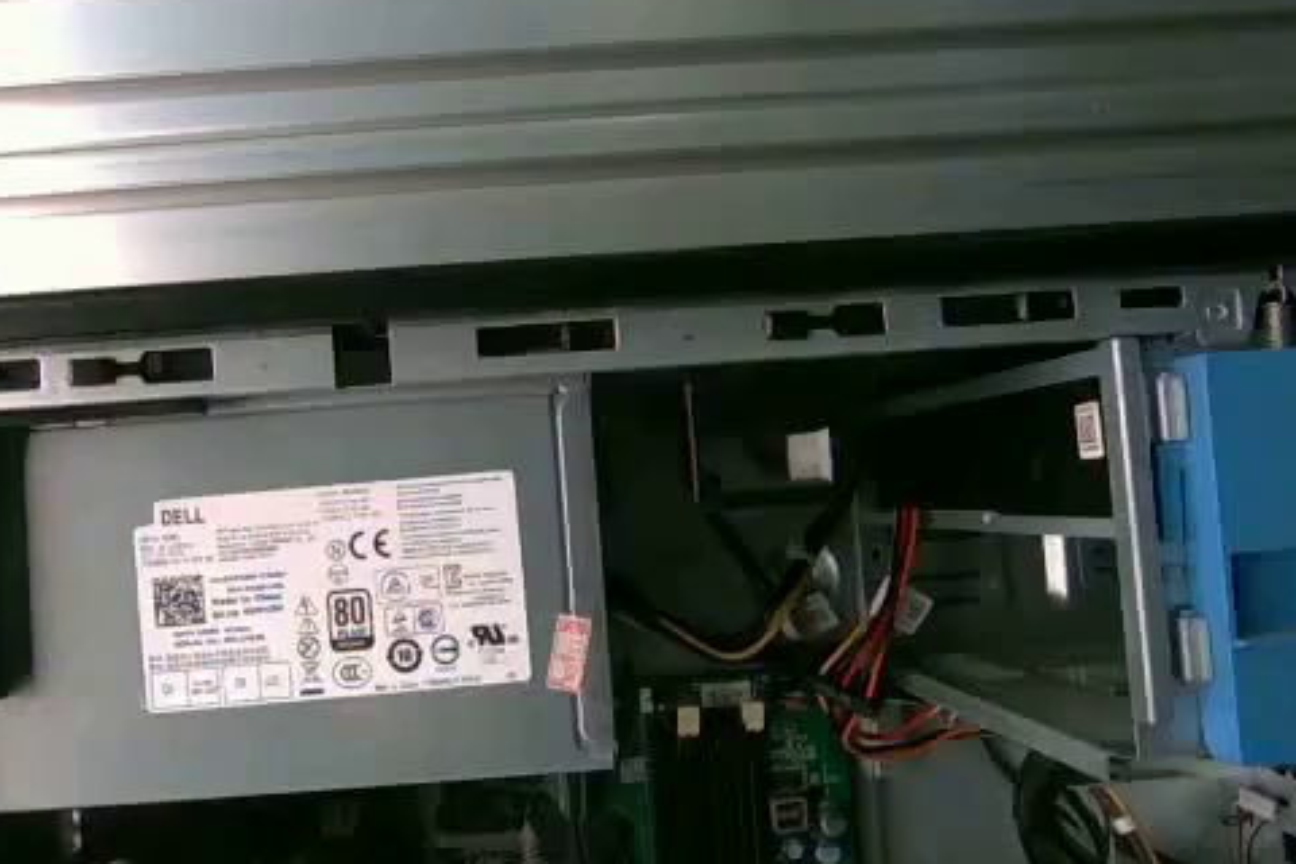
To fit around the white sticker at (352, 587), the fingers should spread 1.7 inches.
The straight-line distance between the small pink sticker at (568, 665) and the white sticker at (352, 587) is 1.8 inches.
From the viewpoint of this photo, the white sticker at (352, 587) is 8.4 inches away.
